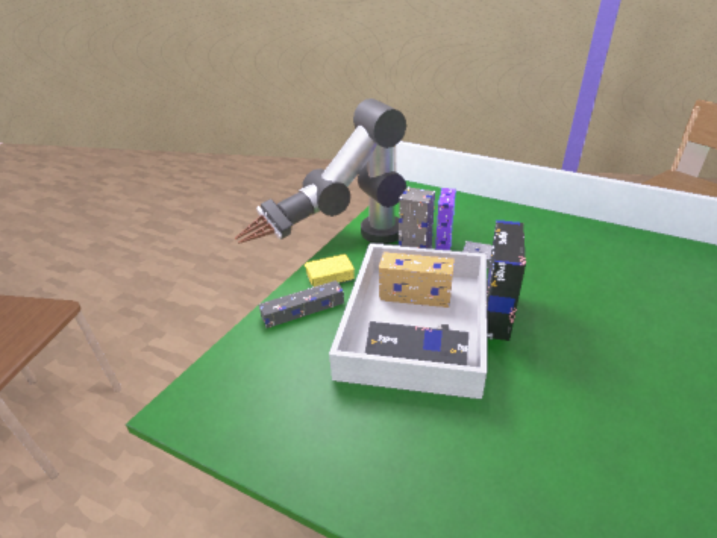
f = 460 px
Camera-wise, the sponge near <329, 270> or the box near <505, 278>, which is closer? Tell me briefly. That's the box.
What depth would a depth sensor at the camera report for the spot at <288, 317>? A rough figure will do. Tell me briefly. Close to 1082 millimeters.
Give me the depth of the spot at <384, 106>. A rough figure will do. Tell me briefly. Approximately 1150 millimeters.
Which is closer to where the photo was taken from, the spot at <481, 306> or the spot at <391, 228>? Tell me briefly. The spot at <481, 306> is the nearer one.
